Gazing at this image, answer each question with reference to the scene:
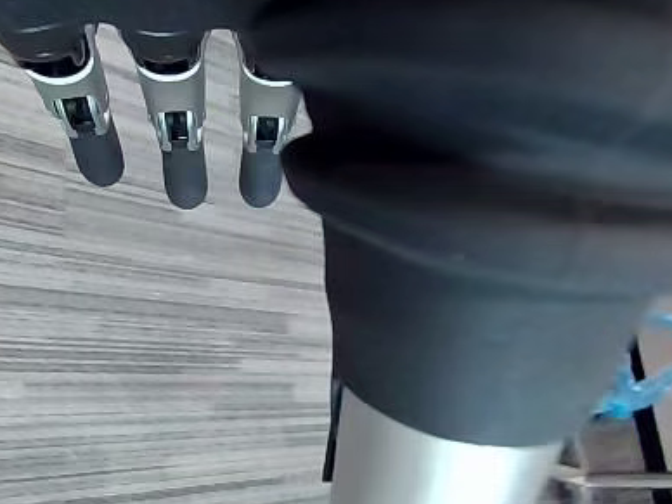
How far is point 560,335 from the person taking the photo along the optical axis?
70mm

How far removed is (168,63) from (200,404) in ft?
1.894

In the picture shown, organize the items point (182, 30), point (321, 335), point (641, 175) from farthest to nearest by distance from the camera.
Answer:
point (321, 335), point (182, 30), point (641, 175)

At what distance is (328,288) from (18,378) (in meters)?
0.549

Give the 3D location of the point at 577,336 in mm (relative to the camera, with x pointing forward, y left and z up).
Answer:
(71, -31, -11)

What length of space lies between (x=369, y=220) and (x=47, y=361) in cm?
57.4

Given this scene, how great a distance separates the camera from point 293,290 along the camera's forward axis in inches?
30.94

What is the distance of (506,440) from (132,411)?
580 mm

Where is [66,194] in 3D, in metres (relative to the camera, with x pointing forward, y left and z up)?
(0.591, 0.320, 0.068)

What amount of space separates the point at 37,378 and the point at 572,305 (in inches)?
22.87

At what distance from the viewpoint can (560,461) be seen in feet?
3.916

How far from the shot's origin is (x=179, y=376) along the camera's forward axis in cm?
62.3

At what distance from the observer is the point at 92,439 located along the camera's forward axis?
53.7cm

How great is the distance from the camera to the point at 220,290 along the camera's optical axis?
699 mm

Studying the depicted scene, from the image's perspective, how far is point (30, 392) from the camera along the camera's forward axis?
20.03 inches

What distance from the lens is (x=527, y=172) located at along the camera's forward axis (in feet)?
0.197

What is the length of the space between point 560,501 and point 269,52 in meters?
1.297

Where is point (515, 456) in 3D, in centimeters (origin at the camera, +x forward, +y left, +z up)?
(8.0, -2.7, -3.1)

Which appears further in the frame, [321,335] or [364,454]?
[321,335]

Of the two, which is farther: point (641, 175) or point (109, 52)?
point (109, 52)

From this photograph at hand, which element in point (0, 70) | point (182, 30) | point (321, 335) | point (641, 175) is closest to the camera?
point (641, 175)

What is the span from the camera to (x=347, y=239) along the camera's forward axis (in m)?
0.073
